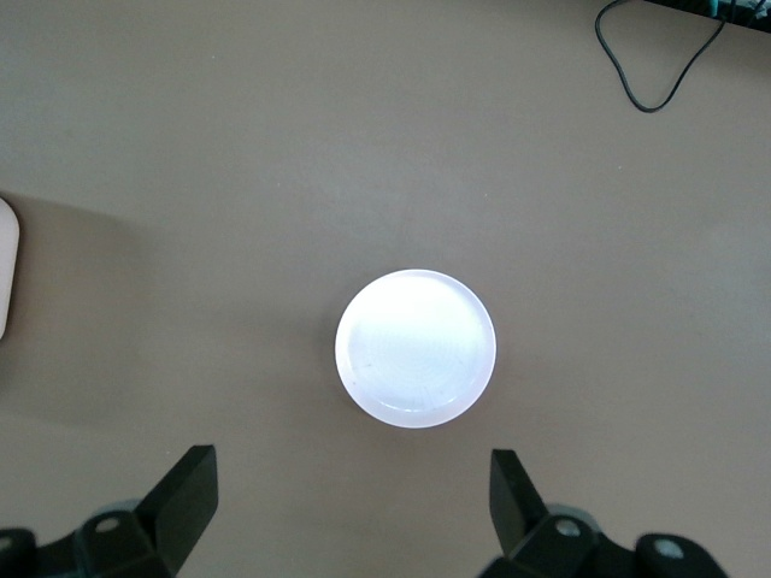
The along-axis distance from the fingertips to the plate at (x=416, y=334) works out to 37.7 cm.
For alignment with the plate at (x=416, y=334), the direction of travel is right.
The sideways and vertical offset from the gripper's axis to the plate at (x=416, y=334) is 4.7 cm right and 3.4 cm down.
